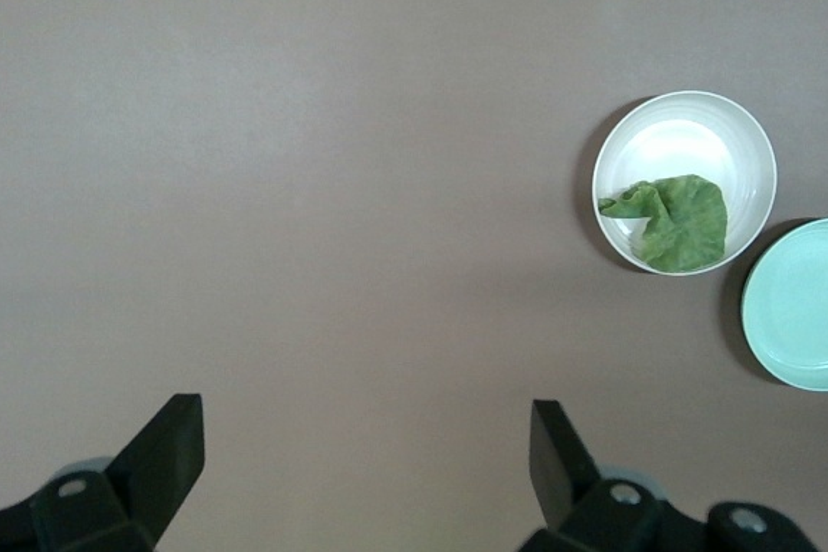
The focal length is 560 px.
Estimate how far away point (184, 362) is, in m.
0.638
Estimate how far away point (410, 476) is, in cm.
65.7
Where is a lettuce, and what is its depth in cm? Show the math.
Location: (679, 223)
Endpoints: (659, 180), (671, 273)
Size in the image = √((671 - 659)² + (273 - 180)²) = 94 px
Real size ≈ 10.2 cm
Depth = focal length · real size / size in the image = 560 · 10.2 / 94 = 60.8 cm
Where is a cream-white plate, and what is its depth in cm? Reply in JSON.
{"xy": [686, 135], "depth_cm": 60.6}
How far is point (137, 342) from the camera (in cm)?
63.5
